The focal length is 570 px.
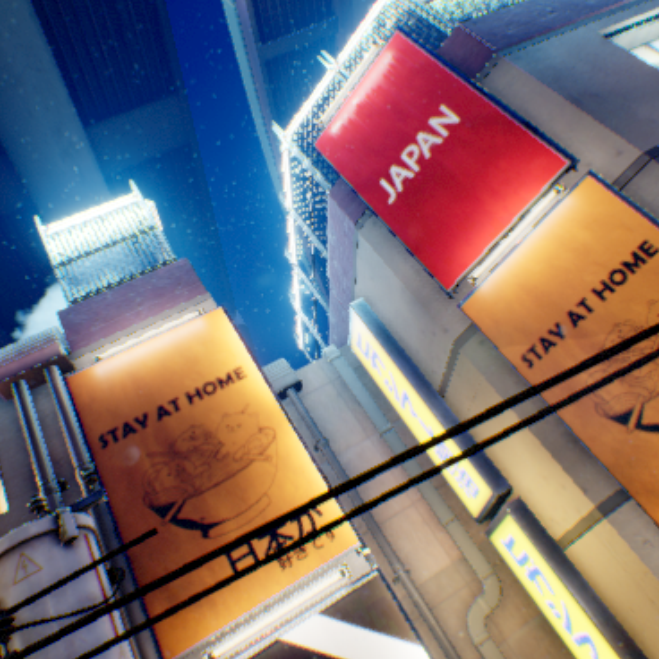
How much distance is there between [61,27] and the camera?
18180 millimetres

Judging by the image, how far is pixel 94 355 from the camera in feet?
30.2

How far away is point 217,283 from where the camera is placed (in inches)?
1273

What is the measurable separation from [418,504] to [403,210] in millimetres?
5711

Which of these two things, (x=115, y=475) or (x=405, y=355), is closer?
(x=115, y=475)

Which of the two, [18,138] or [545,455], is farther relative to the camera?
[18,138]

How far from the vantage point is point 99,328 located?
9.53m

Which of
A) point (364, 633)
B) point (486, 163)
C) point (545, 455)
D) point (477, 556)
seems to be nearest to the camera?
point (364, 633)

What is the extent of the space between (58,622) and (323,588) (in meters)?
3.78

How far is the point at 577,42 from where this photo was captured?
9439mm

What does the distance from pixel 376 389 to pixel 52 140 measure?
14.7 meters

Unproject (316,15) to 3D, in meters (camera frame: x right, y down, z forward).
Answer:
(-0.54, -12.11, 21.32)

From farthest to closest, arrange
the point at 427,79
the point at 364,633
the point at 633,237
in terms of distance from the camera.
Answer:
the point at 427,79, the point at 633,237, the point at 364,633

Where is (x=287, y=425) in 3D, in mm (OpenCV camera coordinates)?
(-619, 1356, 8326)

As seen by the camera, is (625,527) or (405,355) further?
(405,355)

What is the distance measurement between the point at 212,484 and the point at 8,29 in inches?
617

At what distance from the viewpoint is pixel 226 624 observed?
694 cm

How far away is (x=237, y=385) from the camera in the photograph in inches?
342

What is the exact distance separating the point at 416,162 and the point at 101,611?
28.1ft

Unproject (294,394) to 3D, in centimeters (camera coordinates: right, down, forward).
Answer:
(-77, 137, 1237)

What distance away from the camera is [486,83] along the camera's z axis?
9.33 m

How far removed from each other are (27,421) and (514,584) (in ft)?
28.5

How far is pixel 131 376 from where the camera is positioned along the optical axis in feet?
28.8
